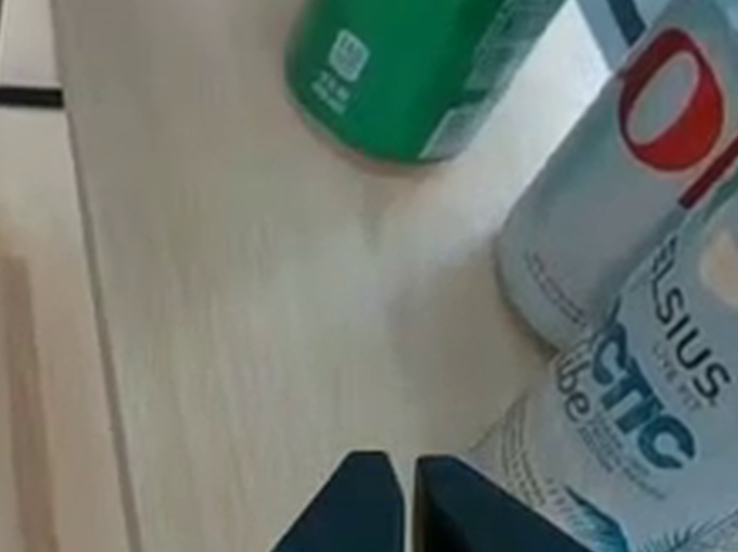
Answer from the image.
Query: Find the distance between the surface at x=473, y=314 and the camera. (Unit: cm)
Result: 30.9 centimeters.
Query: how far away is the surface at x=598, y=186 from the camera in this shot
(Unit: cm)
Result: 27.4 centimeters.
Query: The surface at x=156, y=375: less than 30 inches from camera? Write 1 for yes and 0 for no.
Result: 1
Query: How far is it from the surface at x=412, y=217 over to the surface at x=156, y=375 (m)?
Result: 0.097 meters.
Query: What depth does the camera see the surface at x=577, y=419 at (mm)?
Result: 212 millimeters.
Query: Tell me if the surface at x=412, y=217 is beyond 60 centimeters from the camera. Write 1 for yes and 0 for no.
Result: 0
